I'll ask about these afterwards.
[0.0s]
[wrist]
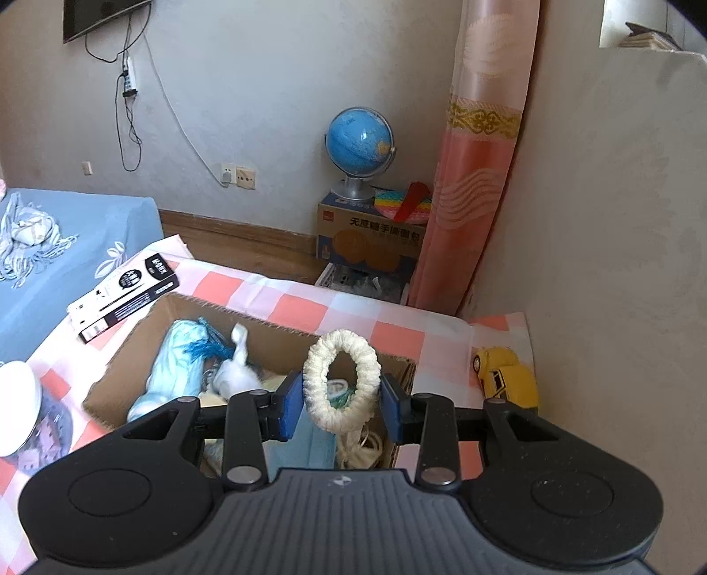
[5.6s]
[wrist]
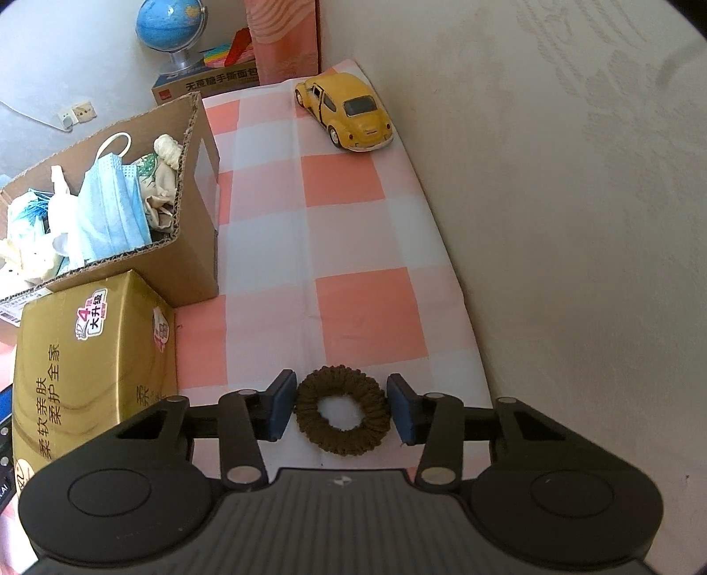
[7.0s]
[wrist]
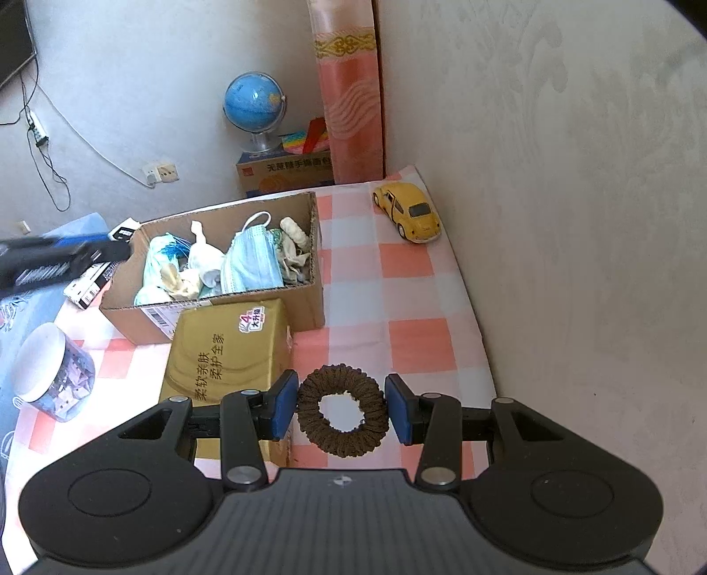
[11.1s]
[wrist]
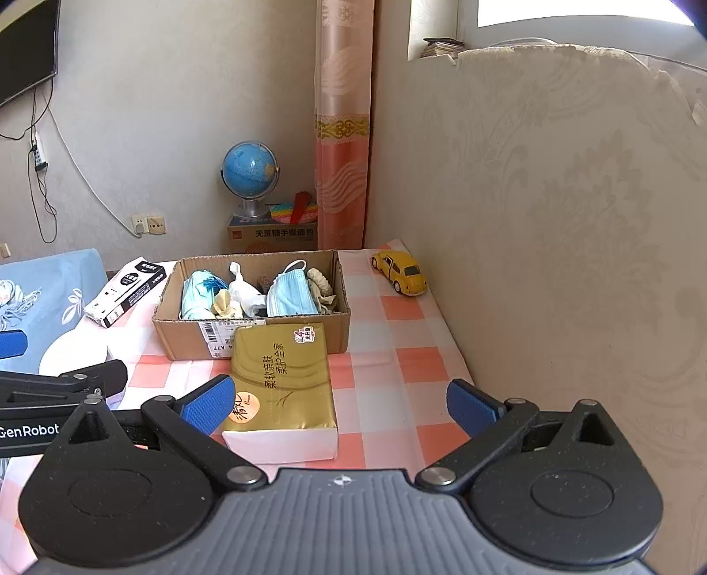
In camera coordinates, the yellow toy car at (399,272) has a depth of 49cm.
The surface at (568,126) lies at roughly 18cm from the camera.
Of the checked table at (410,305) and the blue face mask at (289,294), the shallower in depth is the blue face mask.
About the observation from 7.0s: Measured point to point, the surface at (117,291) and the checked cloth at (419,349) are 32cm apart.
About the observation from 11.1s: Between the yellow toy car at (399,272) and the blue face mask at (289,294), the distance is 19cm.
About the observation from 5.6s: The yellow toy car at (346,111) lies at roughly 22cm from the camera.
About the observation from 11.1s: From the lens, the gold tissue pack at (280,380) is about 28cm away.
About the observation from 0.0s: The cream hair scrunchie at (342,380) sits 27cm from the camera.
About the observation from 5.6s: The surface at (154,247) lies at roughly 13cm from the camera.
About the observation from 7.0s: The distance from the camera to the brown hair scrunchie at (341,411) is 26cm.
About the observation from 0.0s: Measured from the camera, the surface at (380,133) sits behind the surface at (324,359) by 68cm.
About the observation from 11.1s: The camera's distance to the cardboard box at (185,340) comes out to 35cm.
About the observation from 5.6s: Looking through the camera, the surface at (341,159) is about 24cm away.
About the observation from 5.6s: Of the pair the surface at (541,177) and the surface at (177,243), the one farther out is the surface at (177,243).
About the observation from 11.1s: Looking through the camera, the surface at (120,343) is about 39cm away.
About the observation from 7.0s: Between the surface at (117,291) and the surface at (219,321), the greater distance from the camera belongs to the surface at (117,291).
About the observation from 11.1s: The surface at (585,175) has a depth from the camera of 18cm.
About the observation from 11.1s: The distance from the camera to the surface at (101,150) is 103cm.
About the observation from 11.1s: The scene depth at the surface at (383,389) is 35cm.
